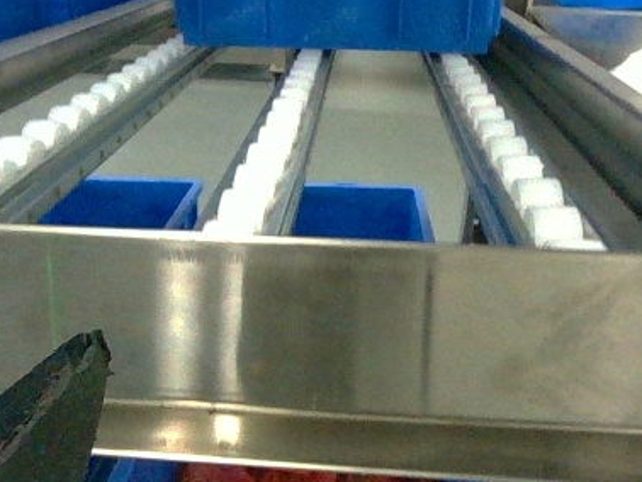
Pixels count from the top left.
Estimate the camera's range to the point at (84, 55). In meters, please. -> The depth is 0.657 m.
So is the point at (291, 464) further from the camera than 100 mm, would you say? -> Yes
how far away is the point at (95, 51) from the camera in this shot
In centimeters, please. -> Roughly 68.6 cm.
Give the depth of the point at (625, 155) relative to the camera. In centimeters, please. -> About 40.1 cm.
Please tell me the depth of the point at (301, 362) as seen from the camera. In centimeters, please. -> It's 24.6 cm away.
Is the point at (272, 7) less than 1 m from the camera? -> Yes
